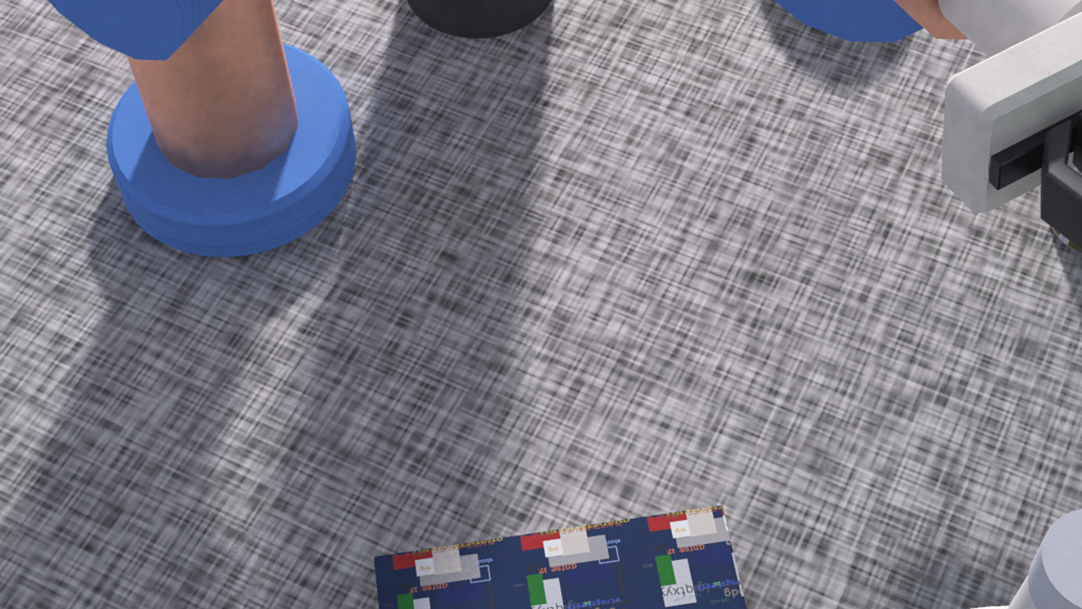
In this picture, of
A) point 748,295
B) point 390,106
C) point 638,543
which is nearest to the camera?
point 638,543

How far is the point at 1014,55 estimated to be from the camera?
0.595 metres

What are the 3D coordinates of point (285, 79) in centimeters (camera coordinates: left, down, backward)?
(12.7, -11.2, -83.6)

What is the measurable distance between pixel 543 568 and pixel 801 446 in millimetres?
145

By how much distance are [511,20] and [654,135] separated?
0.110m

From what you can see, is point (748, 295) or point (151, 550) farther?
point (748, 295)

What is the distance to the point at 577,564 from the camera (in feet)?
2.413

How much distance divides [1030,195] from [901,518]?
0.205 meters

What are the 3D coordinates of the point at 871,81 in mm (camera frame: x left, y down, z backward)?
(-181, -122, -920)

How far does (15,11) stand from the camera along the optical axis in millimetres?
968

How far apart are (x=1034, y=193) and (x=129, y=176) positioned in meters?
0.466

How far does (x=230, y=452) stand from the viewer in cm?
80.1

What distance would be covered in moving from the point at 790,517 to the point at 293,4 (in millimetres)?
419

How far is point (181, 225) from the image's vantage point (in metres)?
0.843

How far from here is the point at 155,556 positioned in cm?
77.2

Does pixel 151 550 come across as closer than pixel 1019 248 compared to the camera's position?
Yes

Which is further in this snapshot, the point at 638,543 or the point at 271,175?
the point at 271,175

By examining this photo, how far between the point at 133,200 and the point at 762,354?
32.6 centimetres

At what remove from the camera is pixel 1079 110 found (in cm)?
60.3

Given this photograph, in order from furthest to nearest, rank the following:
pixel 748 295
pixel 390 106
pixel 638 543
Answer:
pixel 390 106 > pixel 748 295 > pixel 638 543

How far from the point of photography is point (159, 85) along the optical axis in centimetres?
79.8

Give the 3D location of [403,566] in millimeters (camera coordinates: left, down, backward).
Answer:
(60, 115, -737)

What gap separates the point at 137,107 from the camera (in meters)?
0.878
